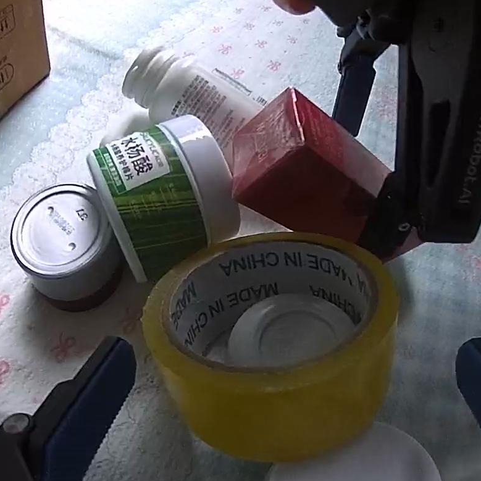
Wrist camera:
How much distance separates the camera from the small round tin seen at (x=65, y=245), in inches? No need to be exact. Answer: 6 in
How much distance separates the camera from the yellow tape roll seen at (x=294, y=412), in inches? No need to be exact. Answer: 4 in
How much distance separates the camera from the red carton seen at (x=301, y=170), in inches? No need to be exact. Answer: 6 in
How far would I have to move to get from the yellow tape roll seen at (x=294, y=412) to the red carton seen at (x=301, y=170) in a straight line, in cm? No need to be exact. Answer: 9 cm
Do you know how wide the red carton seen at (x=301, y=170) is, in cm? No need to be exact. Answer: 7 cm
